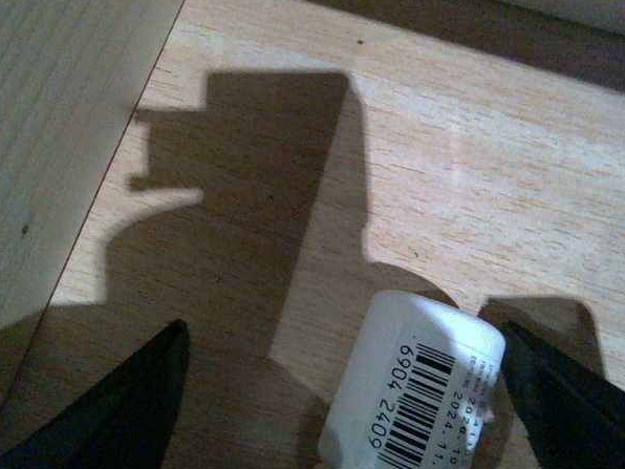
From the wrist camera, does the medicine bottle at (x=412, y=397) show up left or right of the gripper? right
